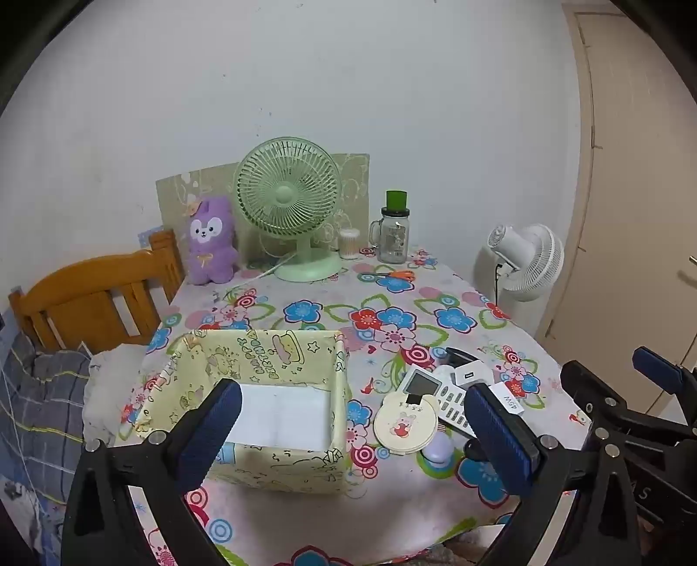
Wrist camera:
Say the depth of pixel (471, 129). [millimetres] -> 671 millimetres from the camera.
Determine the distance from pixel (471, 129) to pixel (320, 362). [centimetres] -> roughly 85.0 centimetres
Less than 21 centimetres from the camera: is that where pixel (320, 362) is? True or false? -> false
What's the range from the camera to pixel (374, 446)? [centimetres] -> I'd estimate 27.7 centimetres.
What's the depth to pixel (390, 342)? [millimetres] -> It's about 436 millimetres away.
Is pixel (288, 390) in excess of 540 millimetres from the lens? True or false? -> false
